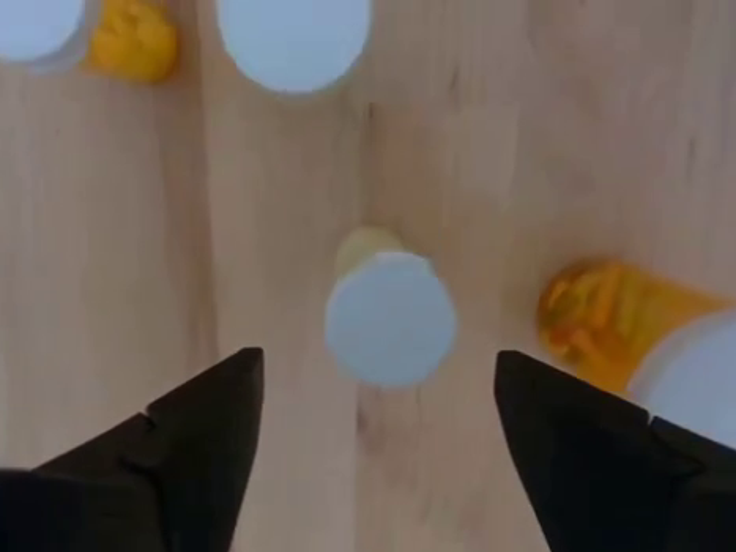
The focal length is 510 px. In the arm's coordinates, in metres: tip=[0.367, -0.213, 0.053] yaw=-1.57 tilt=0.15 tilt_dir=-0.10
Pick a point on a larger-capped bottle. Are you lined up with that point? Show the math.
Larger-capped bottle: pixel (732, 371)
Where the gripper would land: (387, 377)
Gap right in the image ≈ 0.068 m
Gap up in the image ≈ 0.004 m
Image right, in the arm's axes = (cos(yaw), sin(yaw)) = (cos(-1.57), sin(-1.57)) = (0.001, -1.000)
Image up, in the arm's axes = (-sin(yaw), cos(yaw)) = (1.000, 0.001)
Move = gap right × image right + gap up × image up = 0.068 × (0.001, -1.000) + 0.004 × (1.000, 0.001) = (0.004, -0.068) m
New position = tip + move = (0.367, -0.213) + (0.004, -0.068) = (0.371, -0.281) m
Distance to move = √(0.004² + (-0.068)²) = 0.068 m
Lined up (within 0.02 m)? 0.068 ≥ 0.02, so no
